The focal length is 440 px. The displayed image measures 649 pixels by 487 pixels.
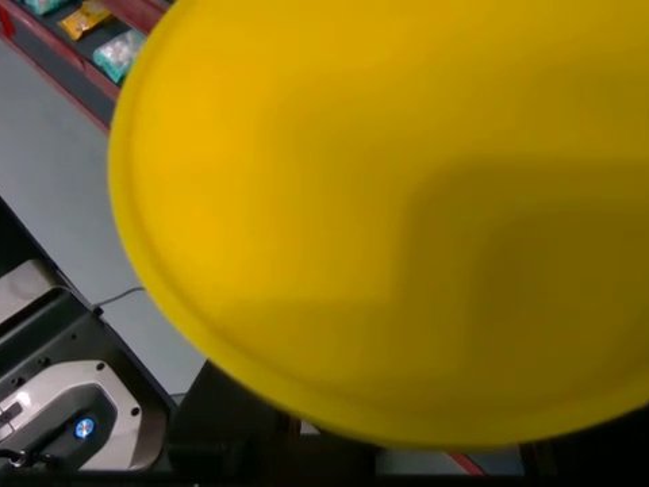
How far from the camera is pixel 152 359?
1.299m

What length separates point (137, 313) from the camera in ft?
4.489

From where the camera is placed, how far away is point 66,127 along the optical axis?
5.746ft

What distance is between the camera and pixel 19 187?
1655 millimetres

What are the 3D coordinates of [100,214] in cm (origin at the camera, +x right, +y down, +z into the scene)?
(-74.1, -9.6, 154.0)

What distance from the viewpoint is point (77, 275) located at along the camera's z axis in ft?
4.761

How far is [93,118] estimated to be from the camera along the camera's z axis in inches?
66.60

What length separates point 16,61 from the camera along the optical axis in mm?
1971

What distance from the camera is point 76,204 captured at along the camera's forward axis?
62.11 inches

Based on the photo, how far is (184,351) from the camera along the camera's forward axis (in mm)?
1293

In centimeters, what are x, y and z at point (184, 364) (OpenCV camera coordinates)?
(-38.7, 33.8, 127.1)

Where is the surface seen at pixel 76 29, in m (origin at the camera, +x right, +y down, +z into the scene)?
(-0.613, -0.533, 1.151)
